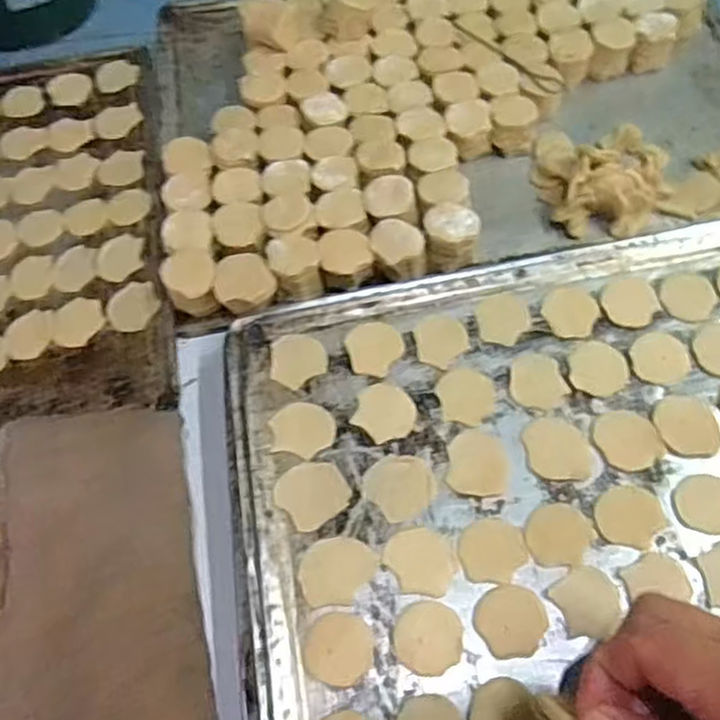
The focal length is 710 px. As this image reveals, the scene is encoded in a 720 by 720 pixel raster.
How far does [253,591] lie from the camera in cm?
33.5

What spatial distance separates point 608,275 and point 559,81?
0.18m

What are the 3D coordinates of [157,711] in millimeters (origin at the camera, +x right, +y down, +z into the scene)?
(-89, 155, 330)

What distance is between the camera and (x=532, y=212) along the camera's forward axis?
1.549 feet

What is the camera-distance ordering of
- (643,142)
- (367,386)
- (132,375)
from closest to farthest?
(367,386), (132,375), (643,142)

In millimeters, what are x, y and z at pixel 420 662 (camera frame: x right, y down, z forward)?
(27, 132, 316)

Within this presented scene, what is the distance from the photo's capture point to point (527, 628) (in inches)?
12.60

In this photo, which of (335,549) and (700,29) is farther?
(700,29)

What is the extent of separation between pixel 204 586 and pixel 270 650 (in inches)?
2.60

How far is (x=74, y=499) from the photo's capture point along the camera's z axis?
0.37 meters

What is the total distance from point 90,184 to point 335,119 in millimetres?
179

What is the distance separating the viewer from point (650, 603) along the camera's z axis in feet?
0.91

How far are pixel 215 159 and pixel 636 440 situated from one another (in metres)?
0.32

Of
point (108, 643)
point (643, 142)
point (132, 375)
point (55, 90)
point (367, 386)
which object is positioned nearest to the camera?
point (108, 643)

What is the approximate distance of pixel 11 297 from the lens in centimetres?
46.5

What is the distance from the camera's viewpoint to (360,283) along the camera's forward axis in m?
0.45

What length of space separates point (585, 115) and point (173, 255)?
313mm

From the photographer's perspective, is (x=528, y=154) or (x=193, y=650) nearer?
(x=193, y=650)

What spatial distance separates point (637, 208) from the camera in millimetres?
448

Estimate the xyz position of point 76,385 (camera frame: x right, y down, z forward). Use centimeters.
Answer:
(-16.6, 1.4, 43.3)

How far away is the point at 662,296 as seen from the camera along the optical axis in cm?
39.3

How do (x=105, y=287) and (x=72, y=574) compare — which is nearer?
(x=72, y=574)

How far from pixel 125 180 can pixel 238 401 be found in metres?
0.22
